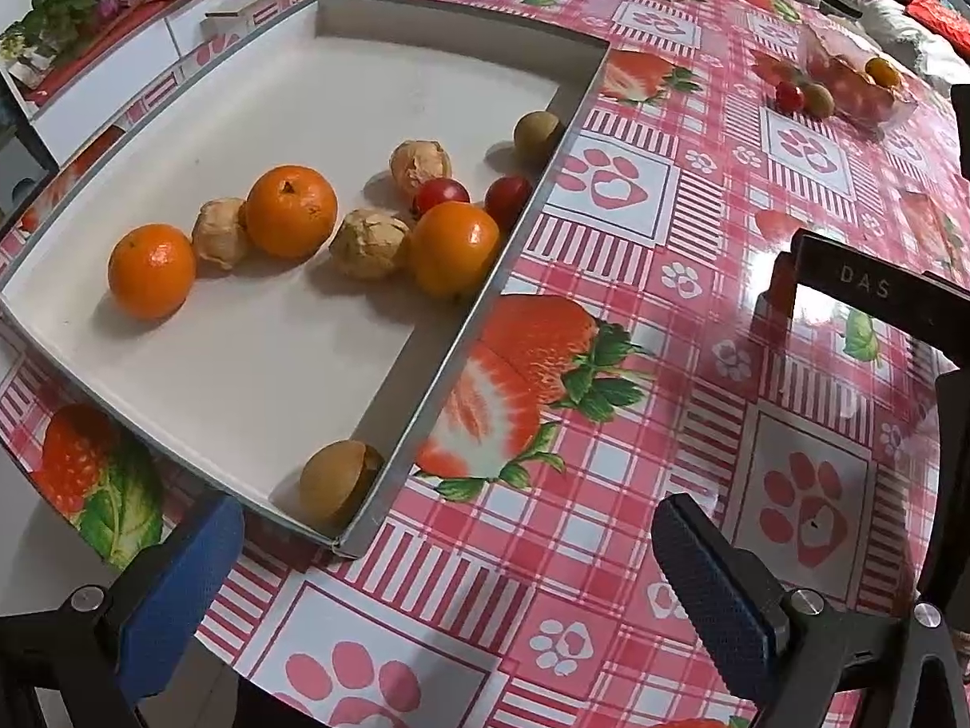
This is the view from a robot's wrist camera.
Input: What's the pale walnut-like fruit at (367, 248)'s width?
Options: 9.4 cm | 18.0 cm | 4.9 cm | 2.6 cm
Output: 2.6 cm
